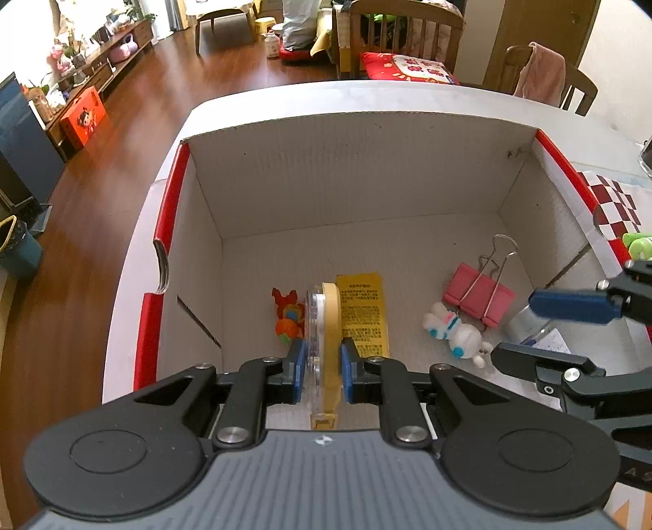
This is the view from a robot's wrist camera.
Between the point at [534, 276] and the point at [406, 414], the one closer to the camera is the point at [406, 414].
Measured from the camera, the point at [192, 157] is 182 mm away.
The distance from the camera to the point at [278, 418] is 185 mm.
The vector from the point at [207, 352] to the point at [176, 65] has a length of 3135 mm.
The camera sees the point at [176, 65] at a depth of 2170 mm.
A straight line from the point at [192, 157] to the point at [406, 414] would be 194 mm long.
